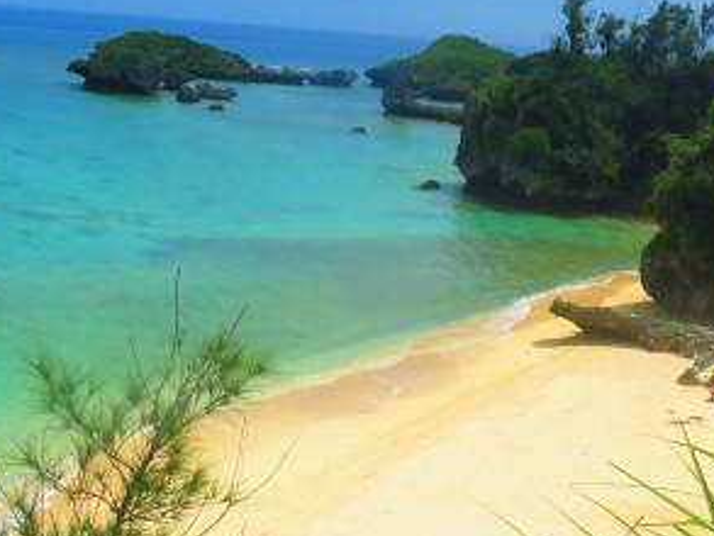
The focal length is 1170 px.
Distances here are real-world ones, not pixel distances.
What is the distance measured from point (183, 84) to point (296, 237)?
4407 centimetres

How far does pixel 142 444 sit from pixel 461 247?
2136 centimetres

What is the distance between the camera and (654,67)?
1511 inches

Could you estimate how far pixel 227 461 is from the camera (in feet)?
41.0

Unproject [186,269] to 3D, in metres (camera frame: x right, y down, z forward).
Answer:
(-3.40, 0.03, 23.30)

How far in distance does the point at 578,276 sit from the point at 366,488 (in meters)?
15.5

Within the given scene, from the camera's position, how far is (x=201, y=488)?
6843 mm

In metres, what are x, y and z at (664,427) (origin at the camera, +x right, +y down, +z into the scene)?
(3.30, 1.72, 12.51)

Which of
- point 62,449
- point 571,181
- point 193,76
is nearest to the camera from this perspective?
point 62,449

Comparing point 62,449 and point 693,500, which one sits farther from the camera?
point 62,449

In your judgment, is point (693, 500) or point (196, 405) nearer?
point (196, 405)

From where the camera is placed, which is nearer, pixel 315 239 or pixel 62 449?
pixel 62 449

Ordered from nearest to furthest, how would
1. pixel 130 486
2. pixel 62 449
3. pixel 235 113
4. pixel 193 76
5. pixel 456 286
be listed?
pixel 130 486, pixel 62 449, pixel 456 286, pixel 235 113, pixel 193 76

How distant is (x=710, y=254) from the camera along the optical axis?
63.3ft

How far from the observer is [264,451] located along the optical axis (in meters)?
12.9

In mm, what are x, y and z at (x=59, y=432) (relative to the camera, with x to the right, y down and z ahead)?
(-3303, 1830, 12963)

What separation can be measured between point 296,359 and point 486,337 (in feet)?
11.9

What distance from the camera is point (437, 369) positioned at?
17.2 metres

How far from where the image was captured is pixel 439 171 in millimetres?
43506

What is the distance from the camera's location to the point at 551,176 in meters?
35.8

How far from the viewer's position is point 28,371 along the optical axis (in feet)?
50.4

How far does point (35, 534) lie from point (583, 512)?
4855 millimetres

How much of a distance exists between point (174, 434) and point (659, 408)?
25.8ft
